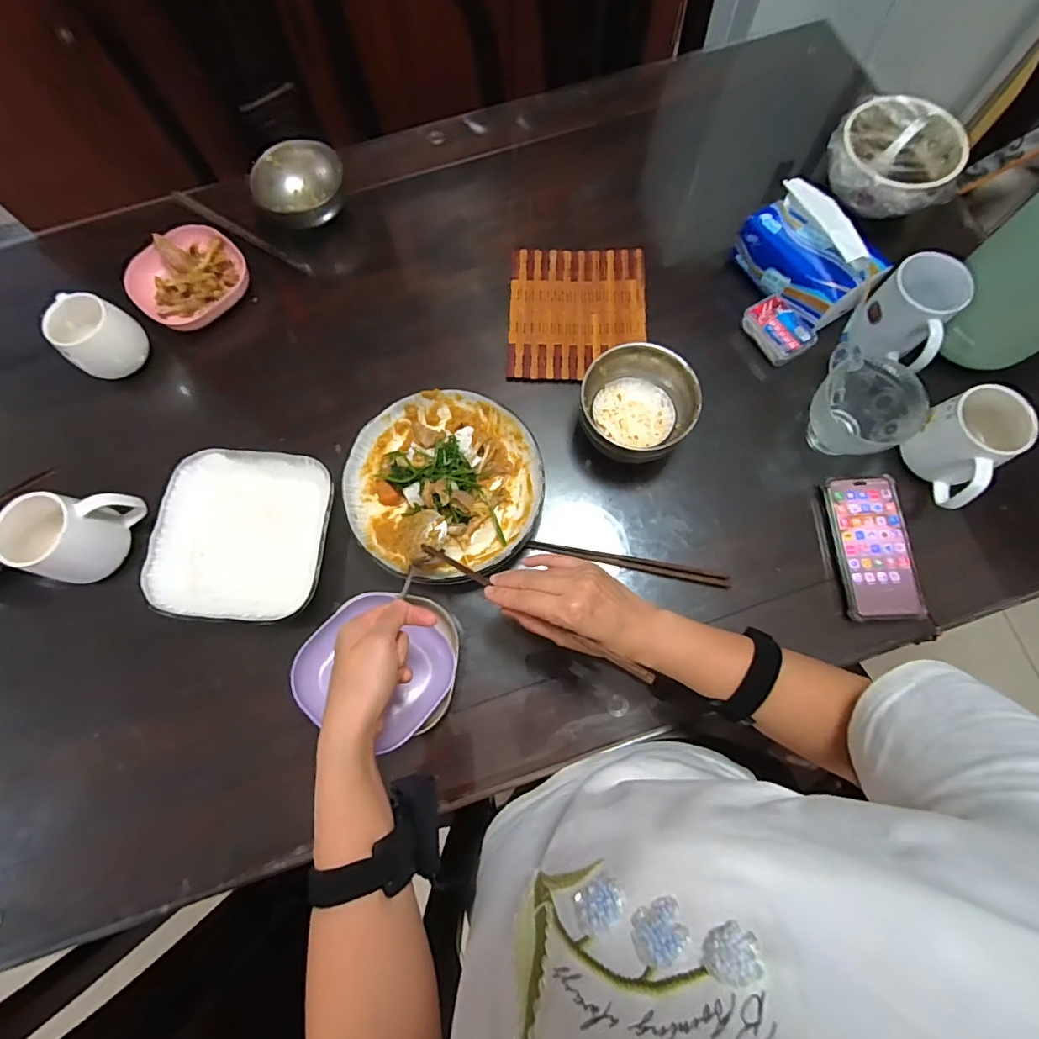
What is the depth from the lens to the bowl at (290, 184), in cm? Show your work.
Opposite edges: (248, 184), (343, 184)
Real size across the line of sight: about 13.2 cm
Apparent size = 343 - 248 = 95 px
Focal length: about 500 px
Depth = focal length * real size / apparent size = 500 * 13.2 / 95 = 69.5 cm
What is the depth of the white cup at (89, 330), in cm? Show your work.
Opposite edges: (49, 305), (143, 367)
Real size across the line of sight: about 14.1 cm
Apparent size = sqrt((143 - 49)^2 + (367 - 305)^2) = 113 px
Depth = focal length * real size / apparent size = 500 * 14.1 / 113 = 62.4 cm
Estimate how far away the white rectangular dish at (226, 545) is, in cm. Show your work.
Opposite edges: (149, 538), (326, 538)
Real size across the line of sight: about 20.7 cm
Apparent size = 326 - 149 = 177 px
Depth = focal length * real size / apparent size = 500 * 20.7 / 177 = 58.5 cm
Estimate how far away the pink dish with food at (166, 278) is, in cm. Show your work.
Opposite edges: (226, 237), (149, 318)
Real size across the line of sight: about 15.2 cm
Apparent size = sqrt((226 - 149)^2 + (318 - 237)^2) = 112 px
Depth = focal length * real size / apparent size = 500 * 15.2 / 112 = 67.9 cm
